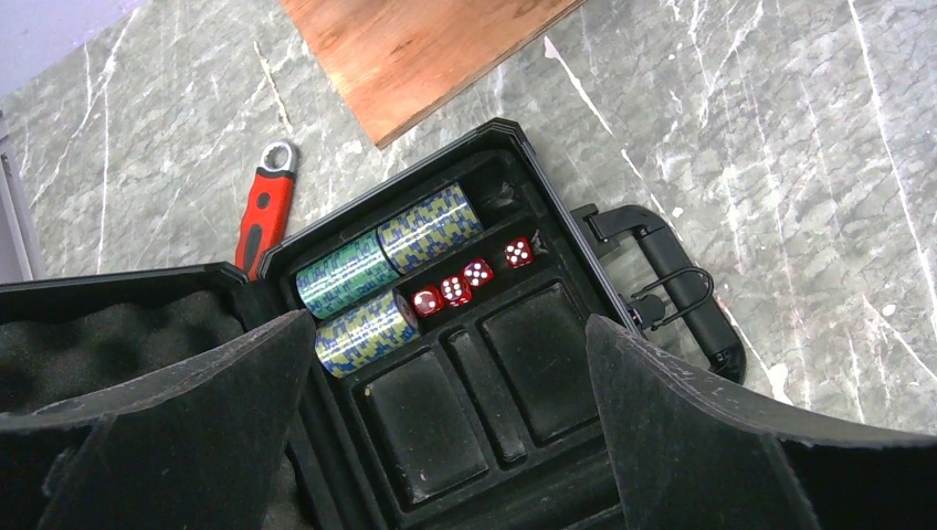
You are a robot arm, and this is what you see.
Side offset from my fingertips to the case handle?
116 mm to the right
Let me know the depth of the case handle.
around 321 mm
